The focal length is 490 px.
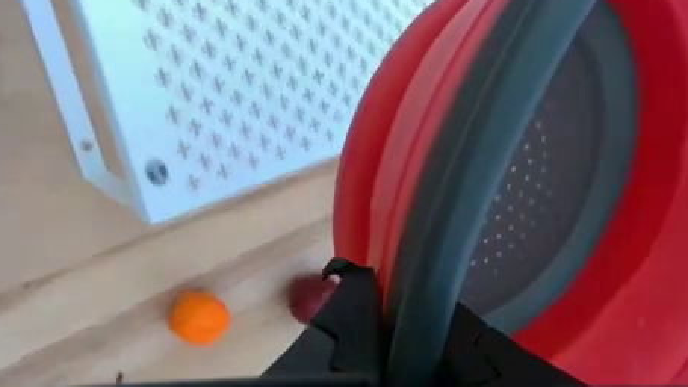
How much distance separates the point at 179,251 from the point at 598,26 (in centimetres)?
31.1

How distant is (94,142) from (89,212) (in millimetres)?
47

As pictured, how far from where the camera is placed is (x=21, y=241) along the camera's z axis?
30.0 cm

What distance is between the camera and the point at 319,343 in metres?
0.069

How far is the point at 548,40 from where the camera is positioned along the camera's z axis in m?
0.073

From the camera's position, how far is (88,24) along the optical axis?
7.39 inches

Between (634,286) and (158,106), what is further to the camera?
(158,106)

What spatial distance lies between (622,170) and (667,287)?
46mm

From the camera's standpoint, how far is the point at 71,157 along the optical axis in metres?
0.311

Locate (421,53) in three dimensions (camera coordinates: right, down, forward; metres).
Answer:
(0.020, -0.036, 0.126)

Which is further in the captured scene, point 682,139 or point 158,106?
point 158,106

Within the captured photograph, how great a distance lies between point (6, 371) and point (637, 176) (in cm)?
36.7

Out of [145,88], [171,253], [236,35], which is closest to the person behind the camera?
[145,88]

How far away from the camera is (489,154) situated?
0.240 ft

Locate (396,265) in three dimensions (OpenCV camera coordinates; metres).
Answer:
(0.009, 0.012, 0.079)

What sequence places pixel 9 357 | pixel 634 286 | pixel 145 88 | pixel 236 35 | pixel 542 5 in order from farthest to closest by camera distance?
pixel 9 357 → pixel 236 35 → pixel 145 88 → pixel 634 286 → pixel 542 5

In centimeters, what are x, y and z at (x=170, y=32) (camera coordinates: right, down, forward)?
(-7.4, -6.9, 20.7)

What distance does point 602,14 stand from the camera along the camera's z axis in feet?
0.504

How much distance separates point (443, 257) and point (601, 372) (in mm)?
141

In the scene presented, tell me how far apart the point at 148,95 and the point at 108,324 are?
0.683 ft

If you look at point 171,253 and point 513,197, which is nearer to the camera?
point 513,197

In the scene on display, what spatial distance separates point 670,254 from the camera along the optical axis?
0.180 metres

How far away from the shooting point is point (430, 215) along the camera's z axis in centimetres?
7.4
